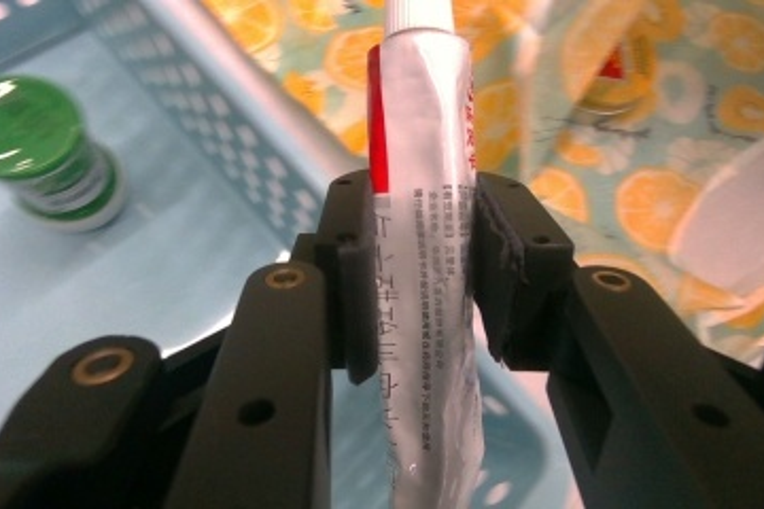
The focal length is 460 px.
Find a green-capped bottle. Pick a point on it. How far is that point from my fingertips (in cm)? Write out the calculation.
Where the fingertips would meet: at (412, 234), depth ≈ 10.8 cm
Green-capped bottle: at (15, 132), depth ≈ 15.2 cm
Ahead = object depth − fingertip depth = 15.2 − 10.8 = 4.4 cm
Right of the fingertips ≈ -13.0 cm
Down from the fingertips ≈ -3.6 cm
Distance = √(ahead² + right² + down²) = √(4.4² + (-13.0)² + (-3.6)²) = 14.2 cm
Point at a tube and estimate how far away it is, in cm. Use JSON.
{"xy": [419, 62], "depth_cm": 8.1}
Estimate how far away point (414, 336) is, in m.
0.09
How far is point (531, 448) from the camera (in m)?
0.13
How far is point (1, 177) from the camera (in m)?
0.15
